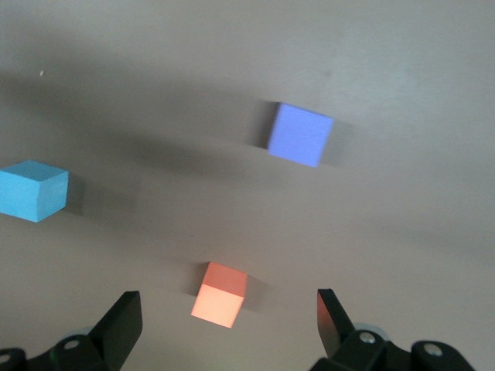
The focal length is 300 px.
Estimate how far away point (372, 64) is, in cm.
36.8
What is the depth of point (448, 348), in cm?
9.5
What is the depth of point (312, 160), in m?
0.352
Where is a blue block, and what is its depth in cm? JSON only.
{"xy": [33, 187], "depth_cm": 38.9}
